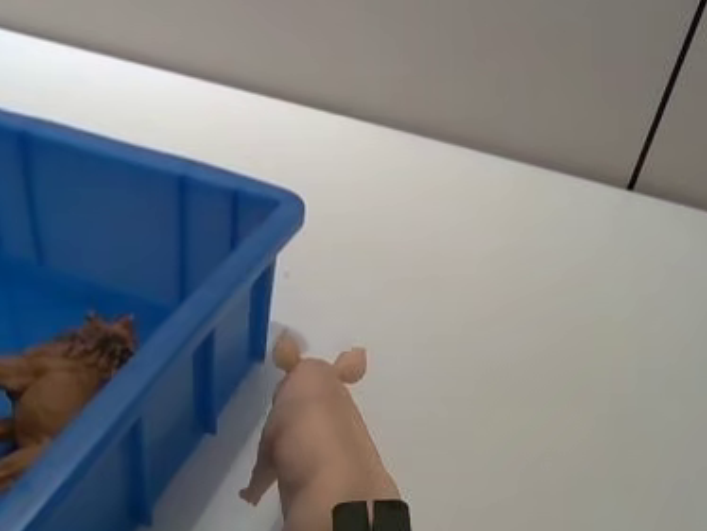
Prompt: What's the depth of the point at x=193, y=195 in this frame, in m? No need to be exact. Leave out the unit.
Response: 0.30

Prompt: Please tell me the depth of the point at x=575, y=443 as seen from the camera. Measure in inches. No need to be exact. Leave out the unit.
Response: 12

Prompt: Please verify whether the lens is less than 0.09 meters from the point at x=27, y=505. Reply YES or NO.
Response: NO

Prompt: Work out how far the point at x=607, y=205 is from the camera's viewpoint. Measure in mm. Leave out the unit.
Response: 494

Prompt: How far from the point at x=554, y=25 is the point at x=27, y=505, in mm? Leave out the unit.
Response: 440

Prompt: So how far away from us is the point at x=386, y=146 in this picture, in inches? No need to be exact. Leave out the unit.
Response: 21

